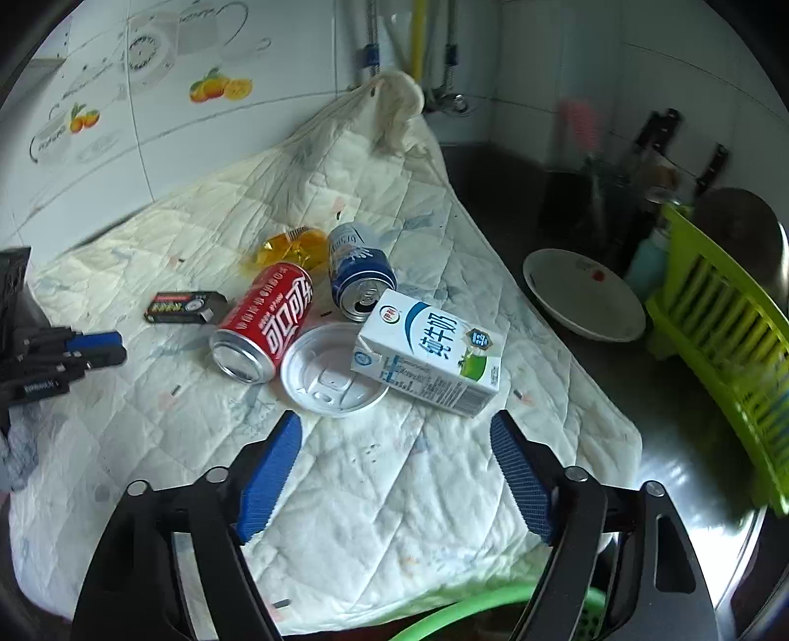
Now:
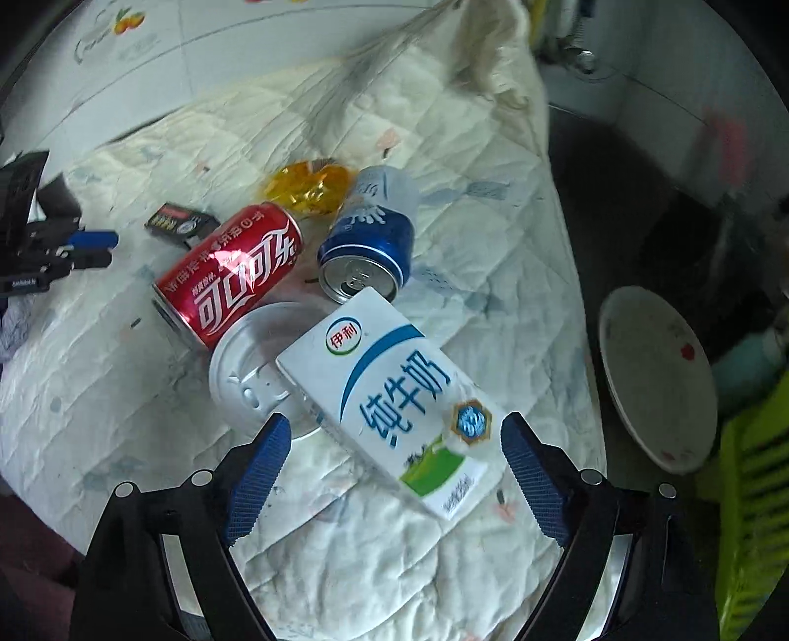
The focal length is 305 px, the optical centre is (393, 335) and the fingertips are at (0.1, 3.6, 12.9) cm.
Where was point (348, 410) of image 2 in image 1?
[414, 347]
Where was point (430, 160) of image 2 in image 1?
[371, 213]
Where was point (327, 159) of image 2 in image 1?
[300, 228]
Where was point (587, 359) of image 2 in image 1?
[526, 301]
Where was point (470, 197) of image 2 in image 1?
[408, 231]
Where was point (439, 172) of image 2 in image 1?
[381, 219]
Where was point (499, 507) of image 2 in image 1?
[520, 400]
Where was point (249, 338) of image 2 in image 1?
[301, 360]
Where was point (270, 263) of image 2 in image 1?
[302, 301]
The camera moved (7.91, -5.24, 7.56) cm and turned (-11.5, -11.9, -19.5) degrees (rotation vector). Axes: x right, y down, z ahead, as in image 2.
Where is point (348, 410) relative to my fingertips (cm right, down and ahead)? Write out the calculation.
Match in image 1: (414, 347)
Lens distortion: small
Corrected for the turn = (414, 347) rotated by (11.5, 11.9, 19.5) degrees = (484, 303)
Disparity in x = 484 - 348 = 136 px
Pixels from centre = 484 - 393 = 91 px
Depth = (focal length × move right - pixels from centre × move ahead) / disparity = (305 × 7.91 - 91 × 7.56) / 136 = (2412.55 - 687.96) / 136 = 1724.59 / 136 = 12.7 cm
Right of the camera = (x - centre x) × depth / focal length = (348 - 393) × 12.7 / 305 = -1.9 cm
Down from the camera = (y - centre y) × depth / focal length = (410 - 335) × 12.7 / 305 = 3.1 cm
Offset = (right, down, depth) - fingertips = (-1.9, 3.1, 12.7) - (0.1, 3.6, 12.9) = (-2.0, -0.5, -0.2) cm
Between the fingers? maybe
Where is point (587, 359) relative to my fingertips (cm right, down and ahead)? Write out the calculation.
Match in image 1: (526, 301)
Lens distortion: large, but it mostly cancels out here
Corrected for the turn = (526, 301) rotated by (11.5, 11.9, 19.5) degrees = (631, 296)
Disparity in y = 296 - 359 = -63 px
Pixels from centre = 296 - 335 = -39 px
Depth = (focal length × move down - pixels from centre × move ahead) / disparity = (305 × (-5.24) - (-39) × 7.56) / (-63) = (-1598.2 - (-294.84)) / (-63) = -1303.36 / (-63) = 20.7 cm
Right of the camera ≈ 15.5 cm
Down from the camera ≈ 1.9 cm
Offset = (right, down, depth) - fingertips = (15.5, 1.9, 20.7) - (0.1, 3.6, 12.9) = (15.4, -1.7, 7.8) cm
Between the fingers? no
